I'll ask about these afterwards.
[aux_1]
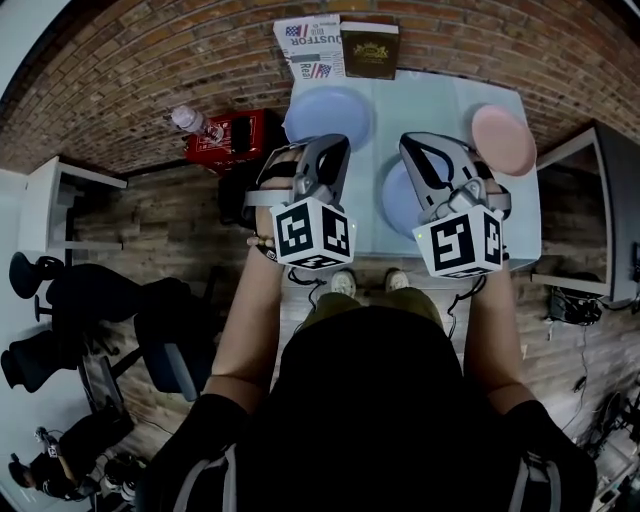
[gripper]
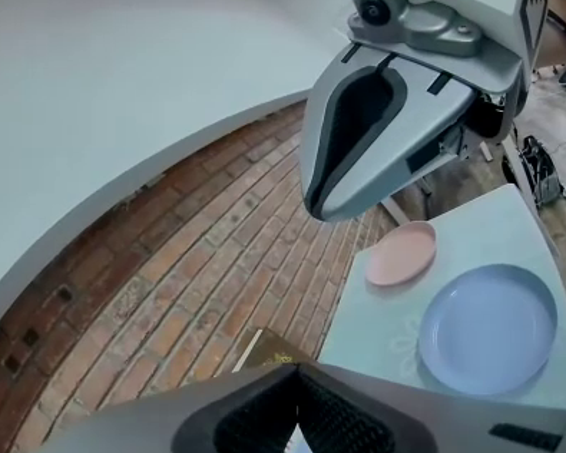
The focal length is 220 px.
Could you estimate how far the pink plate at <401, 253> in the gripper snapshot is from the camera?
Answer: 0.665 metres
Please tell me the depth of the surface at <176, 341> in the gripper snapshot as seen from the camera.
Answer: 0.447 metres
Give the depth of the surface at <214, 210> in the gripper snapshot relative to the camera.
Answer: 0.672 metres
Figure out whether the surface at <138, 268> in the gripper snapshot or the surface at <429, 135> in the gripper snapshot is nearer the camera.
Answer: the surface at <429, 135> in the gripper snapshot
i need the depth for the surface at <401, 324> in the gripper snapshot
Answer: 0.460 metres
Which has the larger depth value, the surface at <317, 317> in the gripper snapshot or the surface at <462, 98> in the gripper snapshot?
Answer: the surface at <317, 317> in the gripper snapshot
